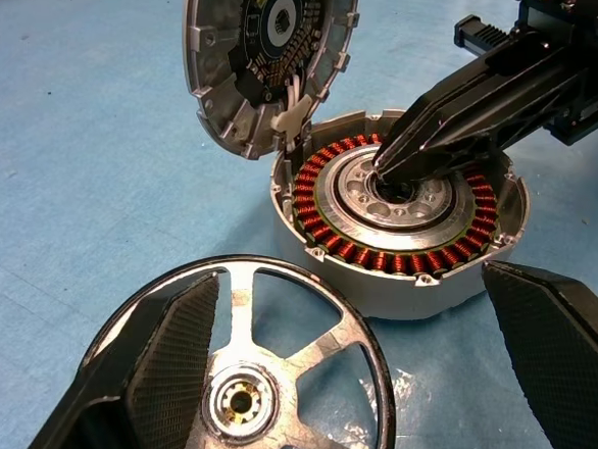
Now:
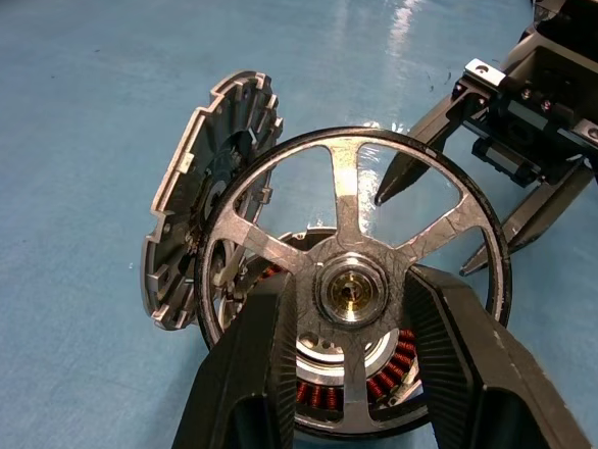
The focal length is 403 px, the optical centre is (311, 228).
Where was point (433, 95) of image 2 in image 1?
hidden
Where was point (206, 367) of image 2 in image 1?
on the gripper
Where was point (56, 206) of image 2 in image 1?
[148, 94]
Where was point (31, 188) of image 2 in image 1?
[130, 80]
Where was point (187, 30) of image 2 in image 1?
out of view
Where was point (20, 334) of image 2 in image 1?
[95, 182]
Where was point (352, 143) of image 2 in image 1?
moved
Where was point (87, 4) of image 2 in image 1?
out of view
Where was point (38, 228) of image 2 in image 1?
[129, 108]
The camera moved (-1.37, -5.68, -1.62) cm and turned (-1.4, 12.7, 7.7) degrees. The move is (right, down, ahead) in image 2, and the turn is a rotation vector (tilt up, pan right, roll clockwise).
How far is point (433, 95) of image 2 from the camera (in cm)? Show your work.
Same point in image 1: hidden, so can't triangulate
Depth by eye ≈ 35.4 cm
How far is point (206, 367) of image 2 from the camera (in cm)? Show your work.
Same point in image 1: it moves with the camera, so can't triangulate
Depth by eye ≈ 6.8 cm
